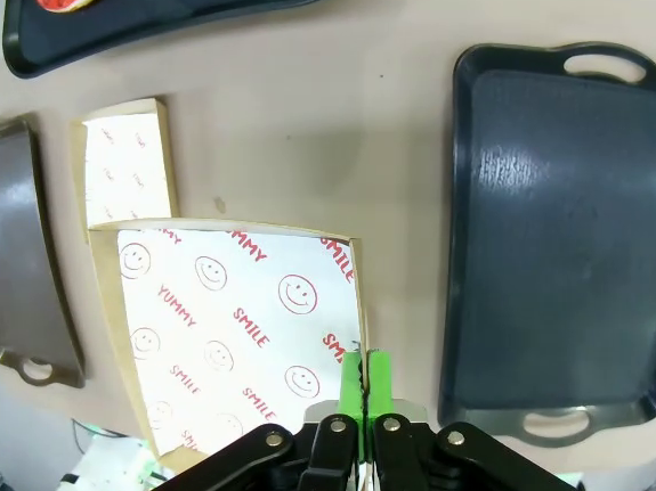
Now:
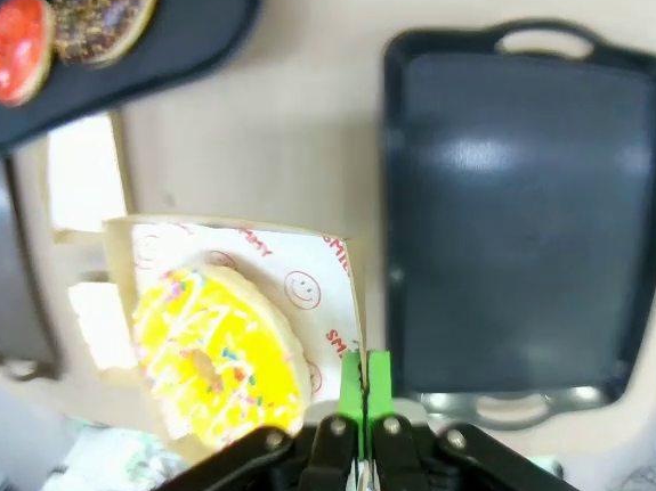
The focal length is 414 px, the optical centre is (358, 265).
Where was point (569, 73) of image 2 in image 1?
[624, 97]
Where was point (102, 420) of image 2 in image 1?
[117, 430]
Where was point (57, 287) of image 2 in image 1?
[85, 287]
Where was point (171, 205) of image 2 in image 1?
[220, 211]
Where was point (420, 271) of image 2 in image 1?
[476, 287]
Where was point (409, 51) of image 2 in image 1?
[478, 67]
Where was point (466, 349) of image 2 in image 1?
[514, 365]
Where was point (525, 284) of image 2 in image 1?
[575, 301]
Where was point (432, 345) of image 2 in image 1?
[482, 361]
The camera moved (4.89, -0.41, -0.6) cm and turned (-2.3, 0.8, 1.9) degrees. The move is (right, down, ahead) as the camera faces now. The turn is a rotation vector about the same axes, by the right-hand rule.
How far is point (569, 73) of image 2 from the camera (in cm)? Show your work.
In image 1: (624, 97)
Lens distortion: too large to triangulate
Estimated depth ≈ 30.9 cm
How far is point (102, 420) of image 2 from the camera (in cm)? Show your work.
In image 1: (117, 430)
Lens distortion: too large to triangulate
Estimated depth ≈ 55.3 cm
